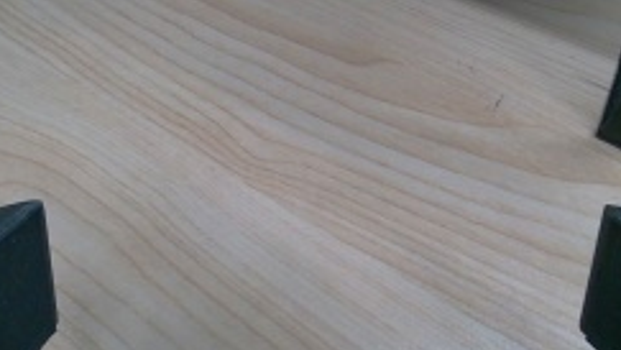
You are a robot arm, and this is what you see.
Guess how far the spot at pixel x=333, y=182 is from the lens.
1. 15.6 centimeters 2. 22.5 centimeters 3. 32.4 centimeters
2. 22.5 centimeters
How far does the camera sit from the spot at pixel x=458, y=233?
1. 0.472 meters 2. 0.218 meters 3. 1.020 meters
2. 0.218 meters
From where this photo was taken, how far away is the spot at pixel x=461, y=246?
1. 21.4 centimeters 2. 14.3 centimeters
1. 21.4 centimeters
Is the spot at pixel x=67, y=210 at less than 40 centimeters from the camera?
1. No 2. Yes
2. Yes
